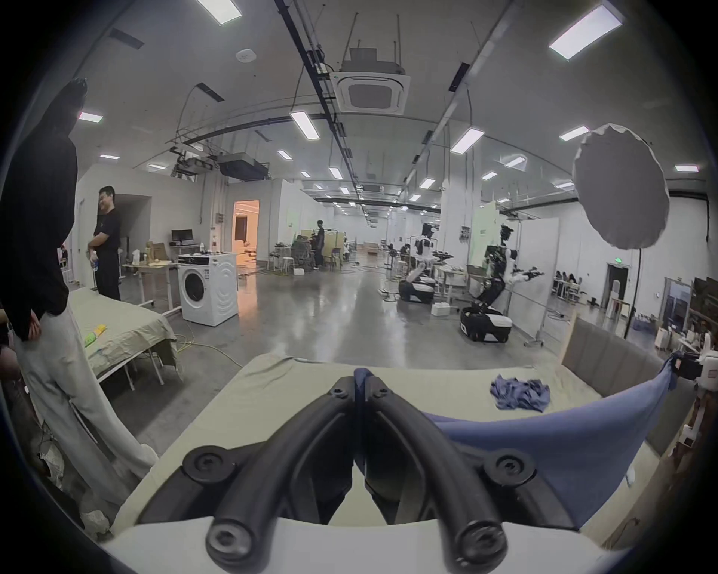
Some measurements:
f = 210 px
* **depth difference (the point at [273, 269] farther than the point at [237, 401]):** 5.76 m
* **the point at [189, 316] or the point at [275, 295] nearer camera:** the point at [189, 316]
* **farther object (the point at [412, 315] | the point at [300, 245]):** the point at [300, 245]
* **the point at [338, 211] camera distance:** 7.69 m
